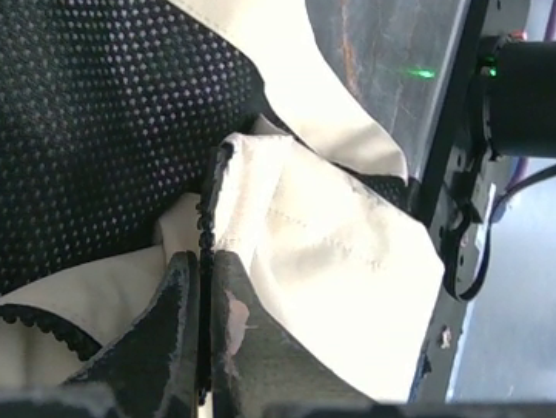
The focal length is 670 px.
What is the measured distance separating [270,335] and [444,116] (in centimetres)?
27.6

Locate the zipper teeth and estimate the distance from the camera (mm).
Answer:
(207, 232), 140 mm

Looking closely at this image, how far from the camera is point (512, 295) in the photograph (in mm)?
499

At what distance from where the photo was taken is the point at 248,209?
6.06 inches

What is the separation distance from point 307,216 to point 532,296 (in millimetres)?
402

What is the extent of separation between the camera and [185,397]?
74 millimetres

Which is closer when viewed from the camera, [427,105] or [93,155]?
[93,155]

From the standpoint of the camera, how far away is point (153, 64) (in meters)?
0.160

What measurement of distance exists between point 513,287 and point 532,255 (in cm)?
5.1

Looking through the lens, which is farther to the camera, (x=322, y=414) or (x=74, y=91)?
(x=74, y=91)

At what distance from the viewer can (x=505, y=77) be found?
13.91 inches

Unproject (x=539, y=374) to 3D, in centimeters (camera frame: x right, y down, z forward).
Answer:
(22.4, 14.2, 60.3)

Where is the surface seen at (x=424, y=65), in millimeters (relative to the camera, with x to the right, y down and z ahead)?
(70, -70, 327)

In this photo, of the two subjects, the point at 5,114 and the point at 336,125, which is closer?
the point at 5,114

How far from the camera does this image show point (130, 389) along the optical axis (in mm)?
75

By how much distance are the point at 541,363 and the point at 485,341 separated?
184 mm

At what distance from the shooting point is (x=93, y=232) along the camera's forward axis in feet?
0.499

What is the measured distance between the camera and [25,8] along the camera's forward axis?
133 millimetres
